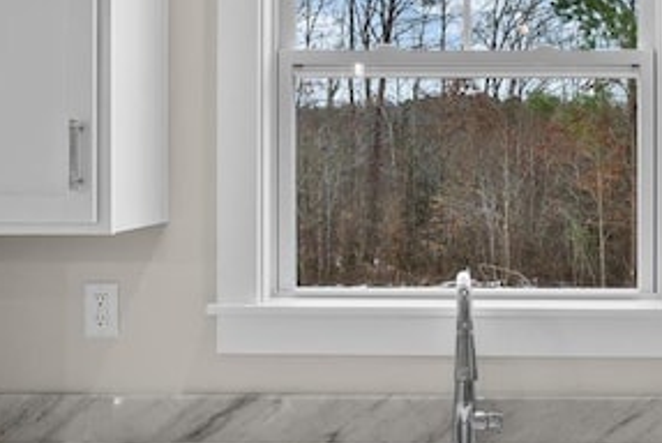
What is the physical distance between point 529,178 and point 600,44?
0.32 m

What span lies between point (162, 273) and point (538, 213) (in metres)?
0.78

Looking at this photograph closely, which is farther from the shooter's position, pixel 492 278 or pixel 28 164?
pixel 492 278

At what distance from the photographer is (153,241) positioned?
2.35 meters

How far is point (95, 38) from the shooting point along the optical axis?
1.97 meters

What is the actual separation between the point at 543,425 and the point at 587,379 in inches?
5.1

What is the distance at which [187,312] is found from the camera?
7.70 ft

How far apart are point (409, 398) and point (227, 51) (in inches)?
30.7

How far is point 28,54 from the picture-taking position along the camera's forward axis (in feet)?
6.52

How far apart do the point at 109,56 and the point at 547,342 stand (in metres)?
1.00

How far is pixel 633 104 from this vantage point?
2.31 meters

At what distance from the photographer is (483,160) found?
2358 mm

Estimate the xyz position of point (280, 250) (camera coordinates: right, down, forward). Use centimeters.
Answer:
(-10, 6, 242)

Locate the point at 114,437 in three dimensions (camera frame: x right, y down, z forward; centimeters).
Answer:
(-42, 43, 234)

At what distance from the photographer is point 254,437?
2307 millimetres

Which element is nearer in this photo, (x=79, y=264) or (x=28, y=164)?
(x=28, y=164)

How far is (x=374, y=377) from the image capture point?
2.30 m

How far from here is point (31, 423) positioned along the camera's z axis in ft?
7.77

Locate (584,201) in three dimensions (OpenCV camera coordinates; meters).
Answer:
(0.53, -0.04, 2.34)

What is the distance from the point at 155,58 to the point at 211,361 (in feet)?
2.02
